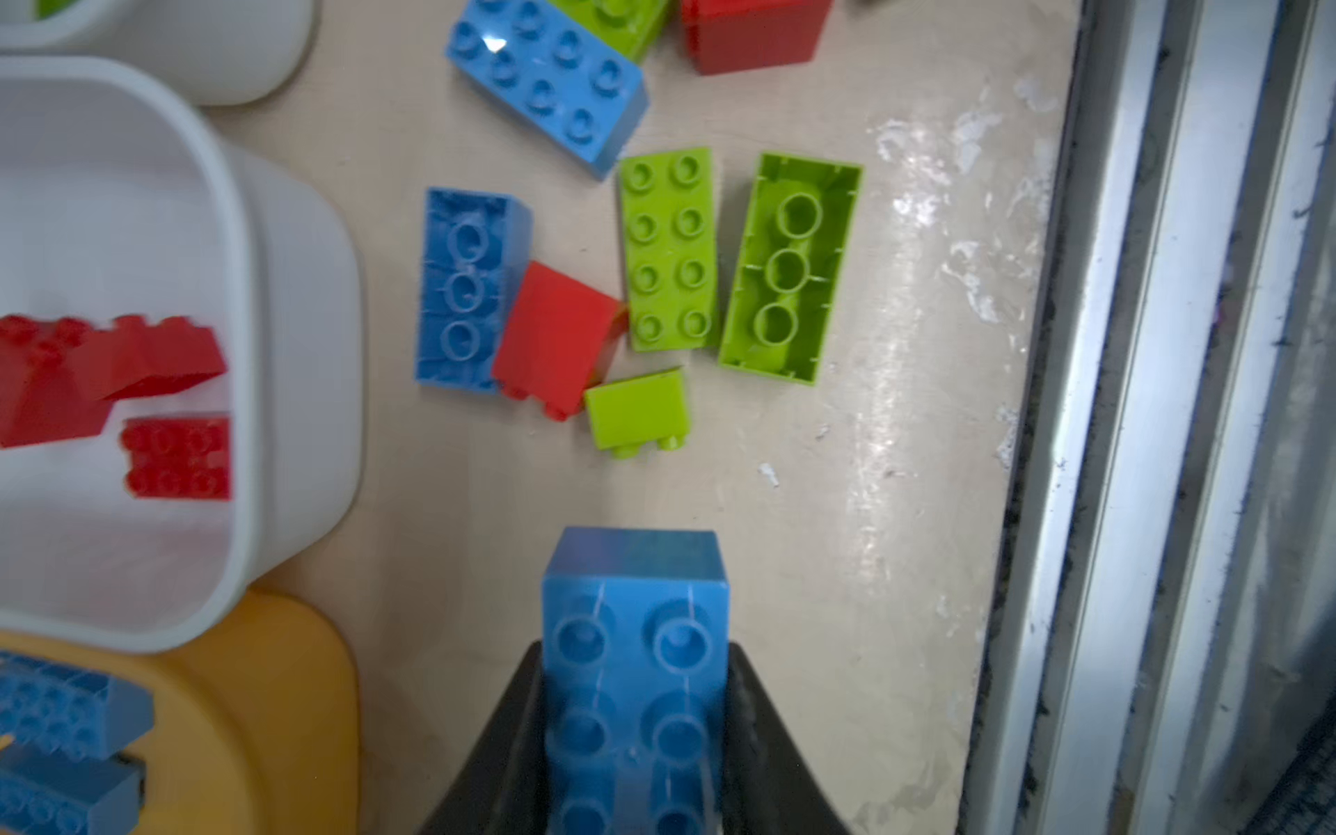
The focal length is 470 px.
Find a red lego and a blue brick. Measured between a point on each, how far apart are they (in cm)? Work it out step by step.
Red lego: at (568, 323), depth ≈ 14.9 cm
Blue brick: at (633, 586), depth ≈ 7.7 cm
Offset in the image plane ≈ 5.7 cm
Depth offset = 14.9 - 7.7 = 7.2 cm
Straight-line distance = √(offset in the image plane² + depth offset²) = √(5.7² + 7.2²) = 9.2 cm
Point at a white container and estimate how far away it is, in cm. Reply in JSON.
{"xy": [150, 221], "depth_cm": 20.1}
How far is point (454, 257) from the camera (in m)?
0.167
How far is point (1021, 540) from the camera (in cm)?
16.8
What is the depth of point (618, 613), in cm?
7.7
